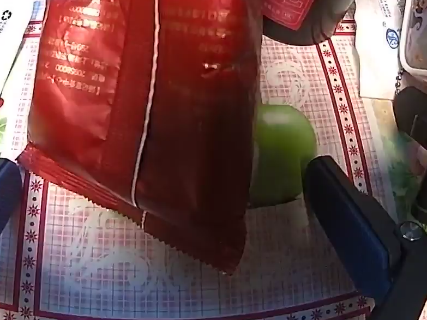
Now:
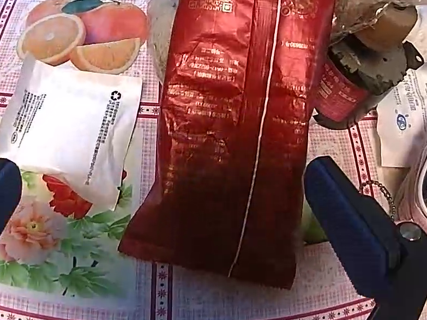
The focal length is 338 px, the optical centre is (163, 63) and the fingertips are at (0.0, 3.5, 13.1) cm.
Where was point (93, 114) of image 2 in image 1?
out of view
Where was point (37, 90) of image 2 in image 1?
out of view
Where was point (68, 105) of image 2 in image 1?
out of view
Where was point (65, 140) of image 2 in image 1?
out of view
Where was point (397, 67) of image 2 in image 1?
out of view
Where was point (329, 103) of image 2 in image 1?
[276, 1]
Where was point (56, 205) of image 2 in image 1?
out of view
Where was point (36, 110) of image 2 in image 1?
out of view
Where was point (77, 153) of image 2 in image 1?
out of view
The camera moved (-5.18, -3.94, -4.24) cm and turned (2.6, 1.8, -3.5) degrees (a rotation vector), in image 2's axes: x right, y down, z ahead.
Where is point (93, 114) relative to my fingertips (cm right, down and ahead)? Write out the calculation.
Match in image 1: out of view, so can't triangulate
Depth ≈ 17.7 cm
Right of the camera ≈ -3.8 cm
Down from the camera ≈ 2.8 cm
Offset = (right, down, depth) - fingertips = (-3.8, 2.8, 17.7) - (0.0, 3.5, 13.1) = (-3.8, -0.7, 4.6) cm
Between the fingers? no
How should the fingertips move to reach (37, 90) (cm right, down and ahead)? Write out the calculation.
Match in image 1: out of view, so can't triangulate
Depth ≈ 18.2 cm
Right of the camera ≈ -7.2 cm
Down from the camera ≈ 1.6 cm
Offset = (right, down, depth) - fingertips = (-7.2, 1.6, 18.2) - (0.0, 3.5, 13.1) = (-7.2, -1.9, 5.1) cm
Between the fingers? no
